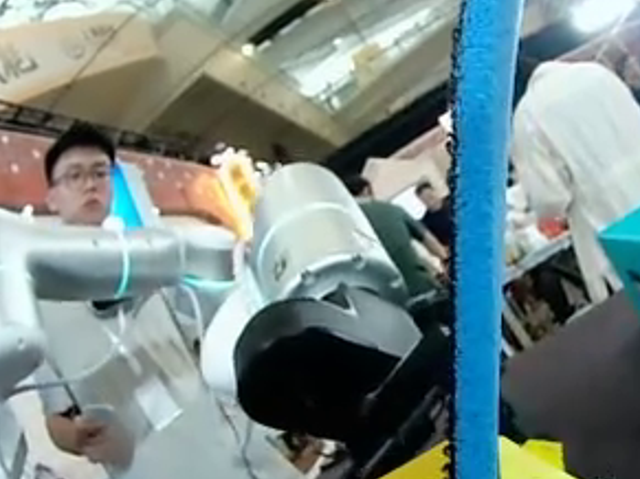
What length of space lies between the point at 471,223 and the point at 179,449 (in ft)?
3.060

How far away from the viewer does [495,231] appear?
57 millimetres

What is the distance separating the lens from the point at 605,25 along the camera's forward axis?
5208mm

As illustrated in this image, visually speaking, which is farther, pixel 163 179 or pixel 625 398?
pixel 163 179

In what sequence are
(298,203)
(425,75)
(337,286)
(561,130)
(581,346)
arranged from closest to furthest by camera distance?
(337,286) < (298,203) < (581,346) < (561,130) < (425,75)

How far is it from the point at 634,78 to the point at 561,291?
169.33 inches

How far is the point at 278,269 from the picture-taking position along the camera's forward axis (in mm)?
317

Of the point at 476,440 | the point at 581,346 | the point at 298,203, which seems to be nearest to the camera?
the point at 476,440

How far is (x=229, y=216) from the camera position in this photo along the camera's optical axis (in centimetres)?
530.0

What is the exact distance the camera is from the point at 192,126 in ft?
20.744

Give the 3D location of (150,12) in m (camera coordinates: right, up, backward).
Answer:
(-2.176, 2.561, -4.721)

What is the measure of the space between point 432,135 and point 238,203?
3520 mm

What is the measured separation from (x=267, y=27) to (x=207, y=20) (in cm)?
85.9

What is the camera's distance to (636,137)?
104.9 cm

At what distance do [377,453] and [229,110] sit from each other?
6673 mm

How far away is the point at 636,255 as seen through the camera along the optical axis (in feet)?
1.225

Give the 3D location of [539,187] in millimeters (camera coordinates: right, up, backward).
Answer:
(632, 159, -1237)

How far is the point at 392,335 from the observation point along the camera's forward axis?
0.243m

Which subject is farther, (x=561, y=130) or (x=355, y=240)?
(x=561, y=130)

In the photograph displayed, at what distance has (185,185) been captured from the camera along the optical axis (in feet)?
16.375

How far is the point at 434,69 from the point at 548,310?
17.568ft

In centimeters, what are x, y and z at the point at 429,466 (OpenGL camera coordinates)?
(2.2, -5.0, -9.1)
